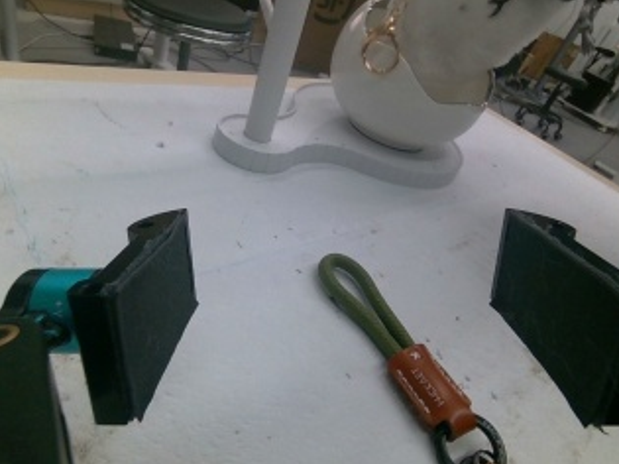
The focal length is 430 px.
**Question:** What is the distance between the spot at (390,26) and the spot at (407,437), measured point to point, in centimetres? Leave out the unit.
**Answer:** 26.6

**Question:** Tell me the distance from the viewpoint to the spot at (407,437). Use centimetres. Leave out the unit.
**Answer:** 16.9

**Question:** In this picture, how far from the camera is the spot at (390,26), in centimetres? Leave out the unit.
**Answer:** 30.4

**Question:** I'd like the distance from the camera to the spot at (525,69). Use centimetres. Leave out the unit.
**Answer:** 368.7

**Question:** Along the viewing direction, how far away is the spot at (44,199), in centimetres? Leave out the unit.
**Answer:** 20.7

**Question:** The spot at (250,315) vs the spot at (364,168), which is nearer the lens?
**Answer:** spot at (250,315)

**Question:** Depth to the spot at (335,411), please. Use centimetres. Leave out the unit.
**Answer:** 16.7

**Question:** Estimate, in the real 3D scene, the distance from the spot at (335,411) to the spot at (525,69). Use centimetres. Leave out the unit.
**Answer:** 424.8

